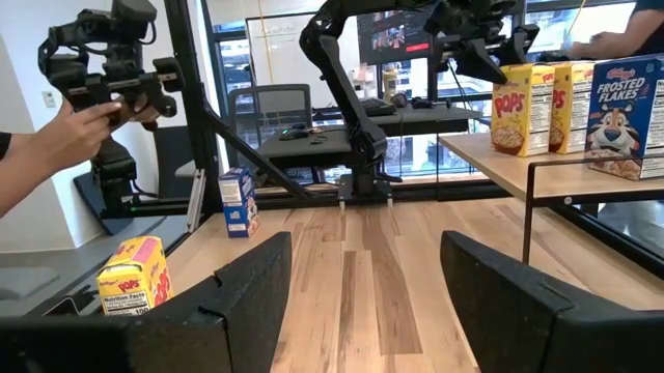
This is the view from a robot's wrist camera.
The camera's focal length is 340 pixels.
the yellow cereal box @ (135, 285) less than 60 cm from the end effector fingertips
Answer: Yes
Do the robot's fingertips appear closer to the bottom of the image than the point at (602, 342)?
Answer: No
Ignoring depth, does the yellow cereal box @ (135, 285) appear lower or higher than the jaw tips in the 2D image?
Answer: Lower
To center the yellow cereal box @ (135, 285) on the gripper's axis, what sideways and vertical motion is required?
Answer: Left by 19.9 cm / down by 13.8 cm
